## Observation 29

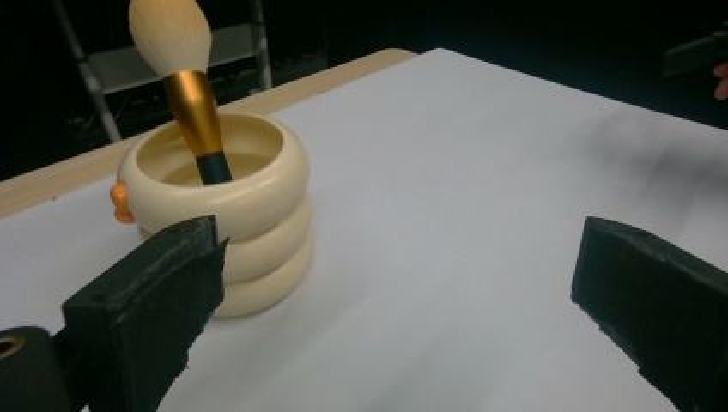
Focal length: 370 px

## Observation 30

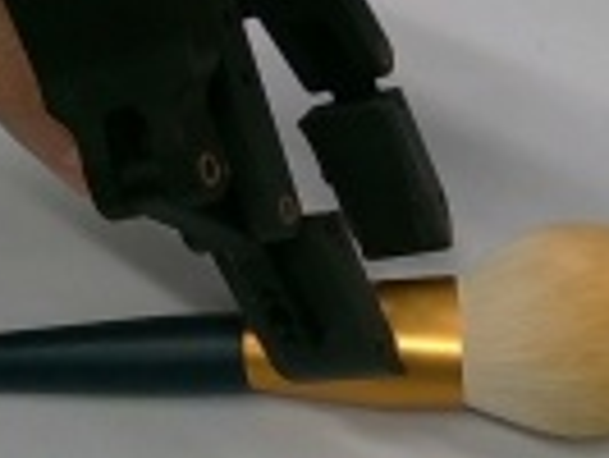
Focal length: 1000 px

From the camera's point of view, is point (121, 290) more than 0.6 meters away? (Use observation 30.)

no

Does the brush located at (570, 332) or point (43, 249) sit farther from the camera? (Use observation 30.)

point (43, 249)

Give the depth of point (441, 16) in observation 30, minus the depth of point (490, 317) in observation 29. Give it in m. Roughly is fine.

0.08

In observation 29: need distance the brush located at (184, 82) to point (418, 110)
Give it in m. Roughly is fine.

0.32

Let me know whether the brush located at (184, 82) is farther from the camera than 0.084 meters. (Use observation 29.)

yes

